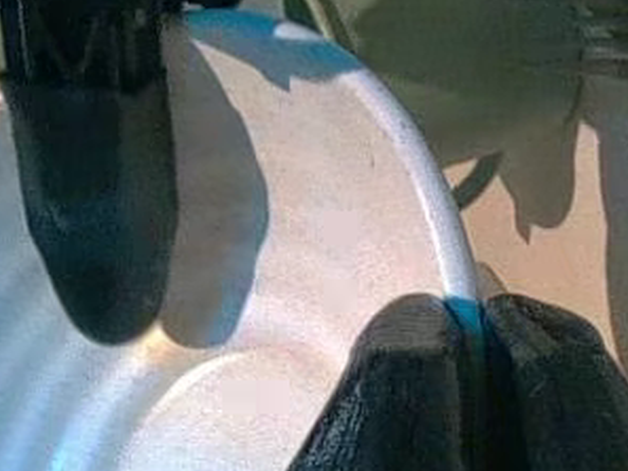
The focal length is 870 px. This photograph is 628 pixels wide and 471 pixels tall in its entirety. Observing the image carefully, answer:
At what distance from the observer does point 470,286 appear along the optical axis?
9.6 centimetres

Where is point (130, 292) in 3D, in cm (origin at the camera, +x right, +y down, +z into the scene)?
(-3.8, 1.2, 18.4)

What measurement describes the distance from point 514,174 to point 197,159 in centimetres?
19.5

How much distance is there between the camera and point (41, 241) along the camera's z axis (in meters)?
0.178

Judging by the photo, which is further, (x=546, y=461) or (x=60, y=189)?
(x=60, y=189)

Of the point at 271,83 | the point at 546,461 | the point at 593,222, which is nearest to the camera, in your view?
the point at 546,461

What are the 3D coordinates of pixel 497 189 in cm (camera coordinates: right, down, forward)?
(7.9, -1.9, 36.6)

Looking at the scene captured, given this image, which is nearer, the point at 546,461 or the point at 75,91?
the point at 546,461

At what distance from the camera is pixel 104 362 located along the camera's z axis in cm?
20.5

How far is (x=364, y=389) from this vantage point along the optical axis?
0.075 meters

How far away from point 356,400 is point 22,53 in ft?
0.366

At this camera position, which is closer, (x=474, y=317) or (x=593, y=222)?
(x=474, y=317)

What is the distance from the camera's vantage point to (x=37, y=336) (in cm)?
20.8

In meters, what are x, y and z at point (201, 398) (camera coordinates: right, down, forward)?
(-0.024, 0.036, 0.191)

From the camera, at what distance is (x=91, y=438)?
0.668 feet

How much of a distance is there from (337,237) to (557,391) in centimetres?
8.9

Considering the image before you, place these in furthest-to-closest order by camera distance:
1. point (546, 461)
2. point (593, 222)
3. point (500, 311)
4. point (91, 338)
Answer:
point (593, 222) → point (91, 338) → point (500, 311) → point (546, 461)

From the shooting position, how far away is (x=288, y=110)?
0.509ft

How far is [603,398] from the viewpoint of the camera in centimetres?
7.2

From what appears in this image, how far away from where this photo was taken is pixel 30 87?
0.532 feet

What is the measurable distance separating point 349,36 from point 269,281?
0.326 feet

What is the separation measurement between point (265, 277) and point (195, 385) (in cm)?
3.3
